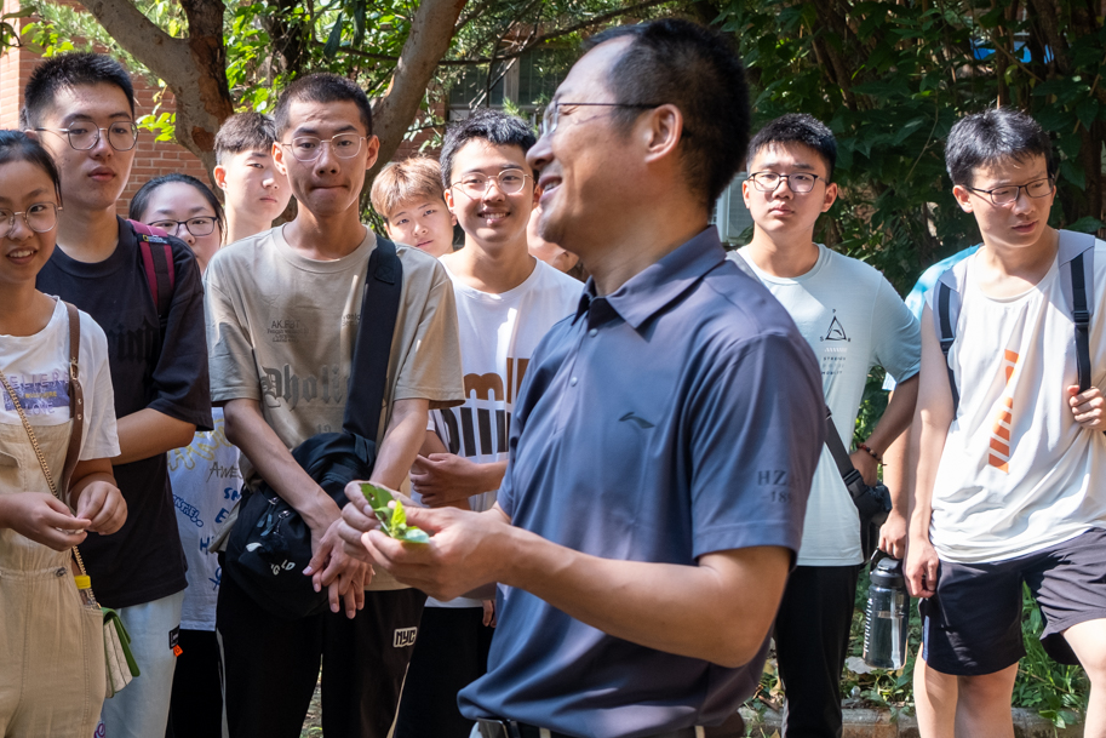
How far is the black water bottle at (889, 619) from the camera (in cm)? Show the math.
Edge pixels: (890, 556), (882, 669)
True size ≈ 37.3 cm
Size in the image = sqrt((890 - 882)^2 + (669 - 556)^2) = 113 px
Focal length ≈ 1460 px
Depth = focal length * true size / size in the image = 1460 * 37.3 / 113 = 481.9 cm
